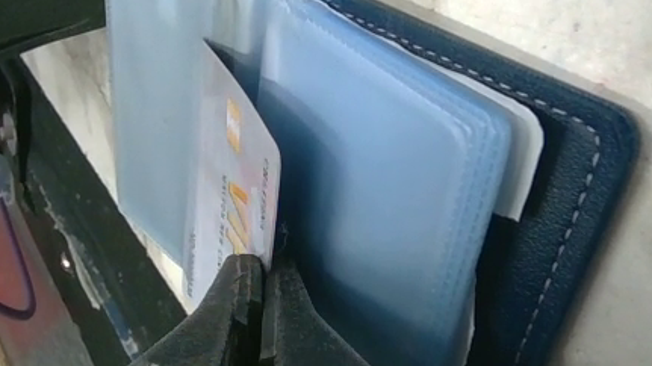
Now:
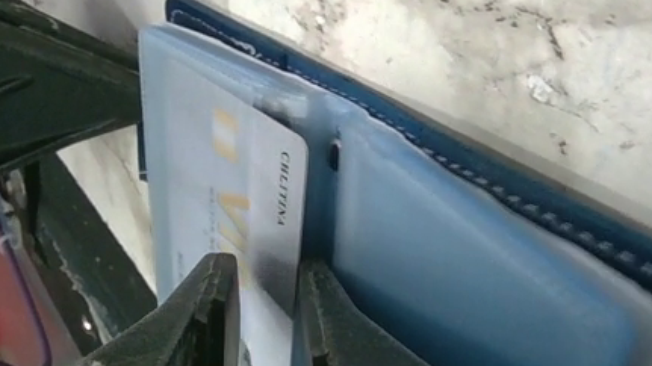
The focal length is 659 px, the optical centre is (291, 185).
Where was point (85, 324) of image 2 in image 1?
[64, 262]
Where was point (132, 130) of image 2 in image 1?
[104, 46]
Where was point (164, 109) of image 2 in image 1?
out of view
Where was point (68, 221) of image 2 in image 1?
[54, 162]
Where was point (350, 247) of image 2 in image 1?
[266, 97]
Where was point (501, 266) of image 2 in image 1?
[373, 72]
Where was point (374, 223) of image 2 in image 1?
[284, 66]
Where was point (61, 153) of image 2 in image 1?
[49, 94]
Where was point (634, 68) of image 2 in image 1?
out of view
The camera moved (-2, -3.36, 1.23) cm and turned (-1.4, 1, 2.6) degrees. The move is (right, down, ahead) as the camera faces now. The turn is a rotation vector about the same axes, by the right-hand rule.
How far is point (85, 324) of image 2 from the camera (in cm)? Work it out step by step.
Same point in image 1: (64, 262)
Lens distortion: small
Corrected for the turn = (64, 262) rotated by (1.4, -1, -2.6) degrees = (55, 257)
Shift in y = 257 - 324 = -67 px
Pixels from centre = 257 - 185 = 72 px
Depth = (focal length * move down - pixels from centre * move ahead) / shift = (659 * (-3.36) - 72 * 1.23) / (-67) = (-2214.24 - 88.56) / (-67) = -2302.8 / (-67) = 34.4 cm
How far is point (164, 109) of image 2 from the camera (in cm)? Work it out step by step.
Same point in image 1: out of view, so can't triangulate
Depth ≈ 16.0 cm
